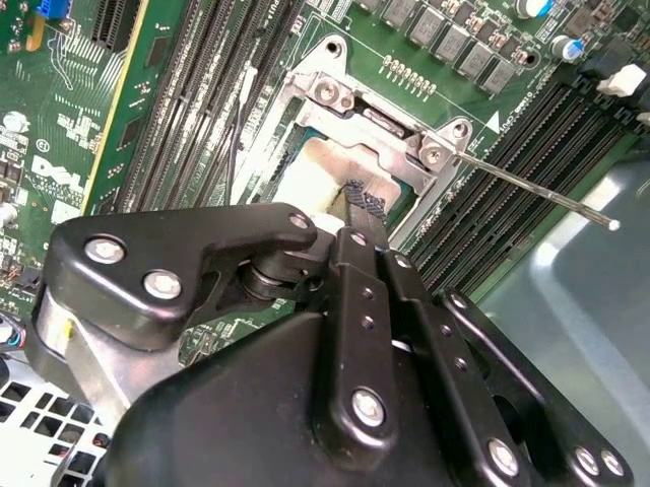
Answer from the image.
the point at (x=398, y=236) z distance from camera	6.9 inches
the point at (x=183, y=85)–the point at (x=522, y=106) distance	4.9 inches
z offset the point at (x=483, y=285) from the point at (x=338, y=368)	4.8 inches
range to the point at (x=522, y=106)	5.8 inches
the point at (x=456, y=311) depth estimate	4.4 inches
